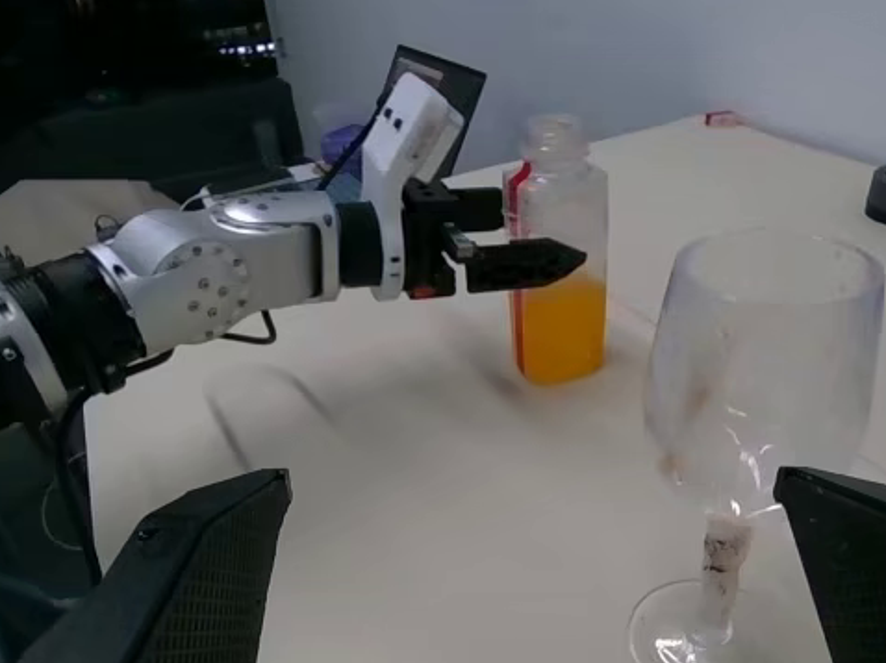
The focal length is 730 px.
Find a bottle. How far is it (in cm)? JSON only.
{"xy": [566, 326], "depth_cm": 44.6}
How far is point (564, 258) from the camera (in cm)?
41.8
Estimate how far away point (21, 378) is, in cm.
31.7
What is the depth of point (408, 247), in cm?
40.2
